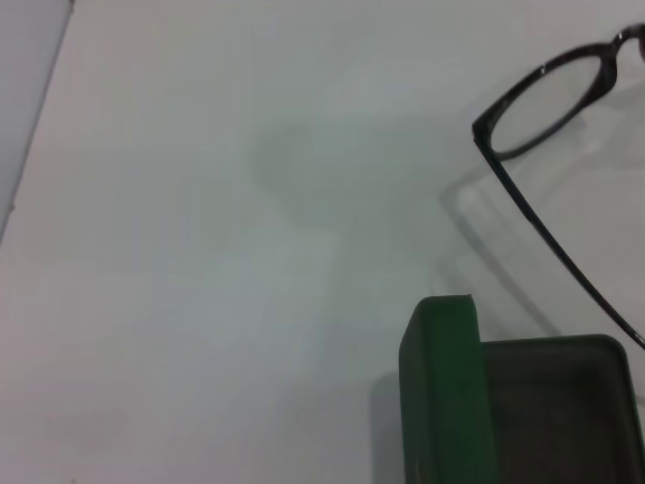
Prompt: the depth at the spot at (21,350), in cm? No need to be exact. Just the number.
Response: 33

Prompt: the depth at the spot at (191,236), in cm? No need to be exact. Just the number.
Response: 34

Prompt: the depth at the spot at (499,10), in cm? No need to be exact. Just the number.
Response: 34

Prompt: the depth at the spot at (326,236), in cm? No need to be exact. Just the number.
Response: 32

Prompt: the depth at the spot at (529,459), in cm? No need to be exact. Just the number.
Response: 26

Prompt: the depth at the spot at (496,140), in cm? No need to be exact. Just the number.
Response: 32

